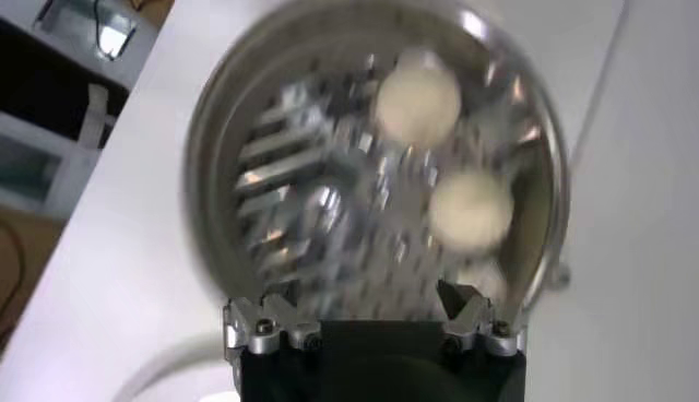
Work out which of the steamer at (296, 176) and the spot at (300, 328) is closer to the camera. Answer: the spot at (300, 328)
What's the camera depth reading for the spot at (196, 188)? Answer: about 245mm
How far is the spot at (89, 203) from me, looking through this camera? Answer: about 420mm
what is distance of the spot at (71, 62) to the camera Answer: about 784mm
